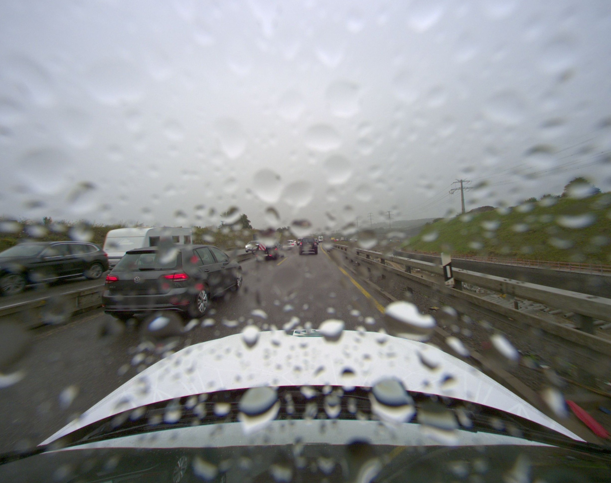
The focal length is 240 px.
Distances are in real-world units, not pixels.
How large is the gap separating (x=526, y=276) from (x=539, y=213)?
1428 inches

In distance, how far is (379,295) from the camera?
19.9 feet

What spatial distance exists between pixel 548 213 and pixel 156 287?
9050cm

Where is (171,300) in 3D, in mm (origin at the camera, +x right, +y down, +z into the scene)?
(-2201, 956, 3990)

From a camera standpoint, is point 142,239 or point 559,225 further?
point 559,225

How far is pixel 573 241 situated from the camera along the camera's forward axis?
45.2 metres

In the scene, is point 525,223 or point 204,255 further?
point 525,223

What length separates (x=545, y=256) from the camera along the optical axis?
153ft

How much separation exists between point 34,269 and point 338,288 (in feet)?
33.2

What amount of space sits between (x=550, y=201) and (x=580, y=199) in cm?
1116

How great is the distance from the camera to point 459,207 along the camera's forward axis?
396 centimetres

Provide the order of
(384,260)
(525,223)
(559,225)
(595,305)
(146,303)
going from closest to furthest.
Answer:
(146,303) → (384,260) → (595,305) → (559,225) → (525,223)

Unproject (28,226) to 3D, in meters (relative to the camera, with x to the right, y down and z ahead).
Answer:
(-23.50, -1.29, 20.31)

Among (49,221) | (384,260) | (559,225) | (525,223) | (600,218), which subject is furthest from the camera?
(525,223)

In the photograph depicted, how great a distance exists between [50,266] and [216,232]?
179 ft

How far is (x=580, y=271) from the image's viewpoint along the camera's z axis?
119ft

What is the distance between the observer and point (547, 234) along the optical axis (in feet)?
176

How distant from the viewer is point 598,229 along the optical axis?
43.7m

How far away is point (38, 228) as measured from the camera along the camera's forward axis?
69.3 feet

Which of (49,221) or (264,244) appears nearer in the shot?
(264,244)

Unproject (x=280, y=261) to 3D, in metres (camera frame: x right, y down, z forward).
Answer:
(-1.70, 1.33, 16.07)

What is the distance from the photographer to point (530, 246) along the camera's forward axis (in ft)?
176

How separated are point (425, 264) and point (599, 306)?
48.9 metres
